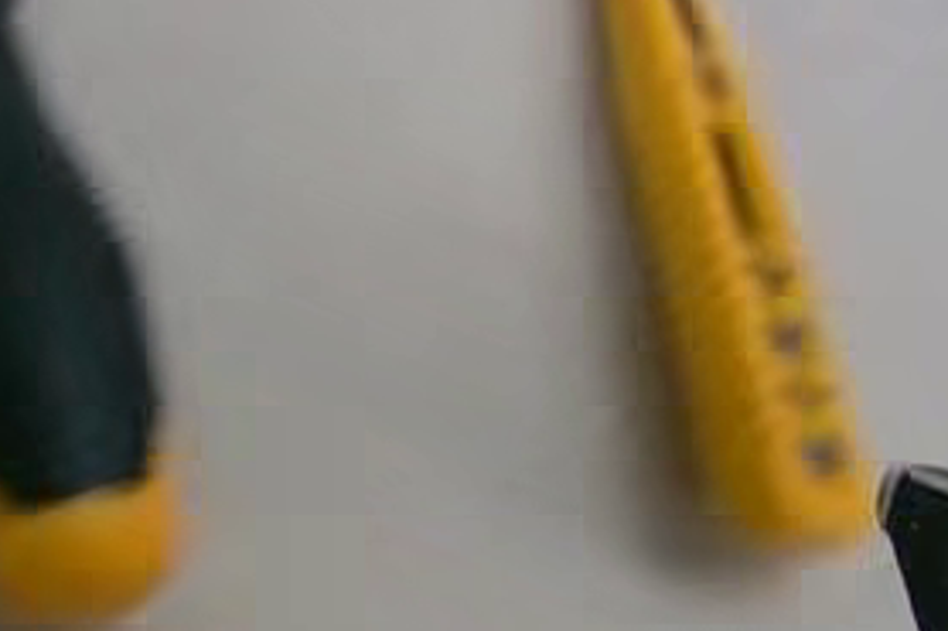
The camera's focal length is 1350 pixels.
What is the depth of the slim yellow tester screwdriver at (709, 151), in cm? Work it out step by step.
Physical span ≈ 1.9 cm
Endpoints: (622, 176), (766, 135)
Span in the image = √((766 - 622)² + (176 - 135)²) = 150 px
Depth = focal length × physical span / span in the image = 1350 × 1.9 / 150 = 17.1 cm
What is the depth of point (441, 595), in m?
0.146
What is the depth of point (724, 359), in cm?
15.4
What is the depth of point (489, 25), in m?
0.175
